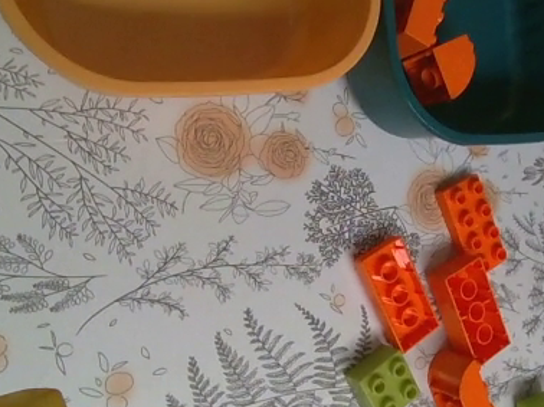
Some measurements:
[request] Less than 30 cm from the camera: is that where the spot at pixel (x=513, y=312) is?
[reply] no
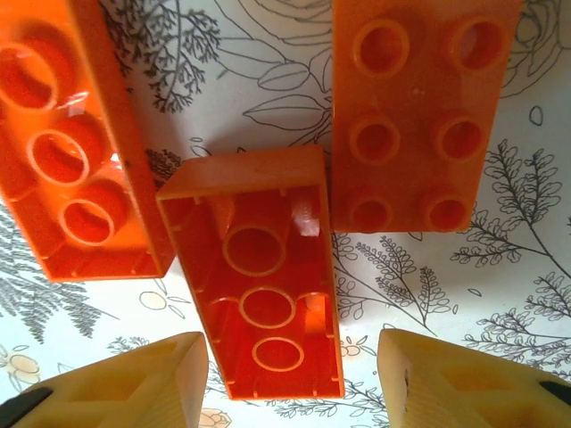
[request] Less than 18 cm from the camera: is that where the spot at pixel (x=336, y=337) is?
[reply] yes
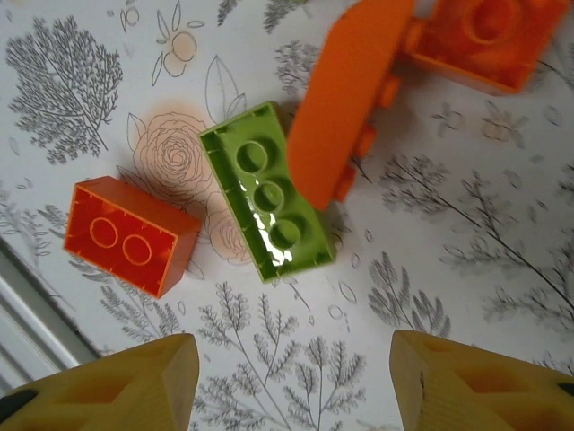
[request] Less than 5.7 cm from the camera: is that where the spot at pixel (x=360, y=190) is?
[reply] no
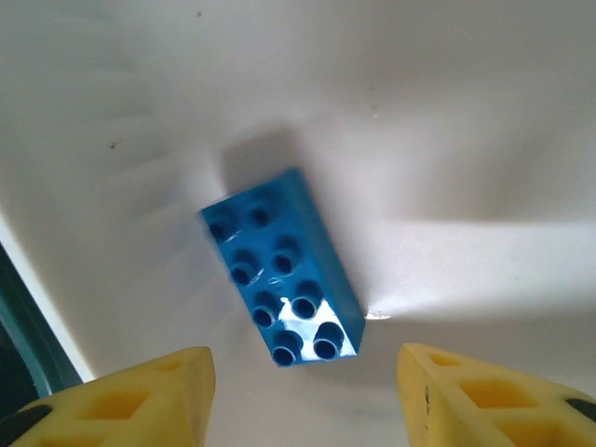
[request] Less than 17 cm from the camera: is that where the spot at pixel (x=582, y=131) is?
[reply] yes
